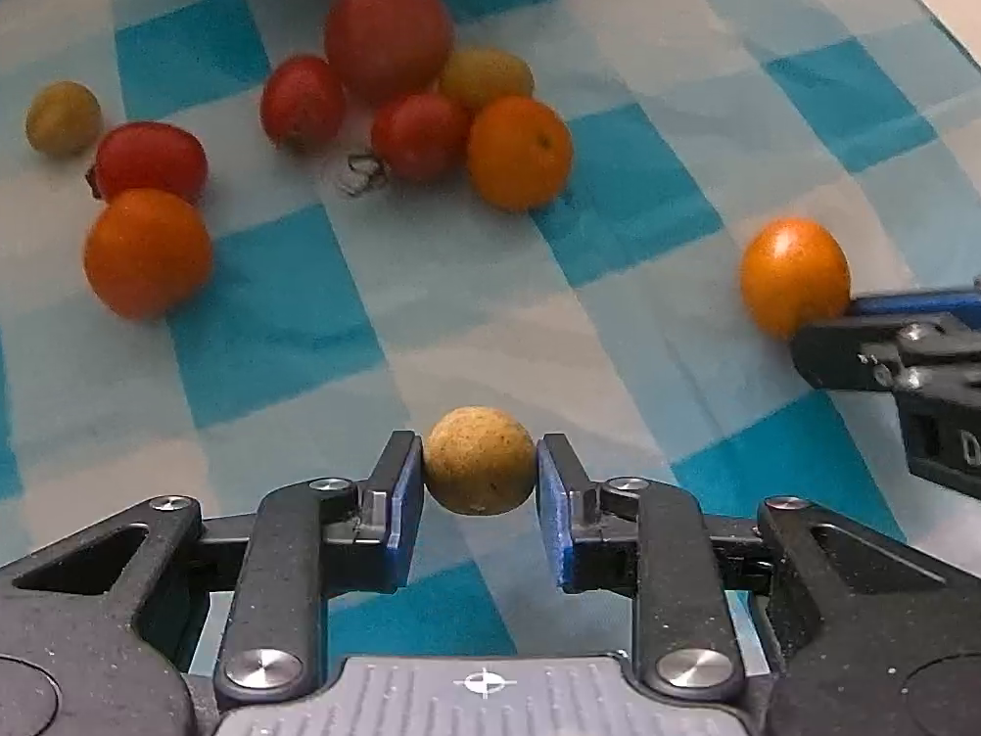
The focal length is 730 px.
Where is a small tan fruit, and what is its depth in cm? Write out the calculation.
Pixel: (479, 459)
Edge pixels: (477, 407), (482, 517)
Apparent size = sqrt((482 - 477)^2 + (517 - 407)^2) = 110 px
Physical size ≈ 2.3 cm
Depth = focal length * physical size / apparent size = 730 * 2.3 / 110 = 15.3 cm
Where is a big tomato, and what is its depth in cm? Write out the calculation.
Pixel: (389, 35)
Edge pixels: (326, 60), (447, 12)
Apparent size = sqrt((447 - 326)^2 + (60 - 12)^2) = 130 px
Physical size ≈ 4.2 cm
Depth = focal length * physical size / apparent size = 730 * 4.2 / 130 = 23.6 cm
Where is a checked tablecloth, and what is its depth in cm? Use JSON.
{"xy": [291, 307], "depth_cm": 20.3}
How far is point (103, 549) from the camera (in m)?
0.08
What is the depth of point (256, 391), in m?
0.19
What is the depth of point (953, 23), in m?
0.76
